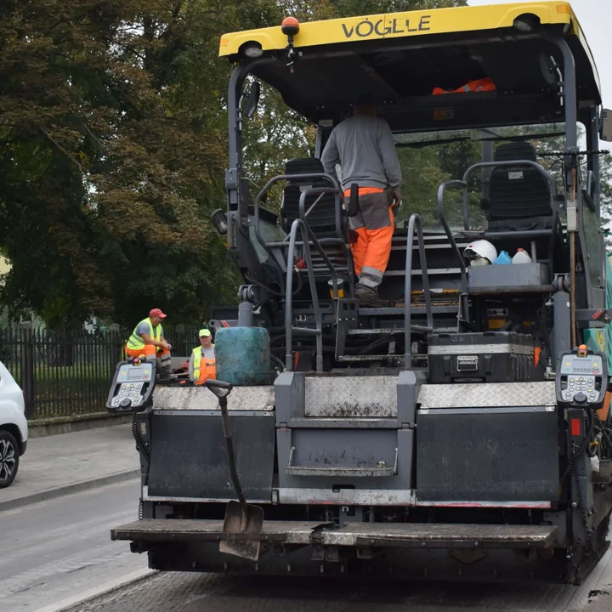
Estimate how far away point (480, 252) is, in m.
7.305
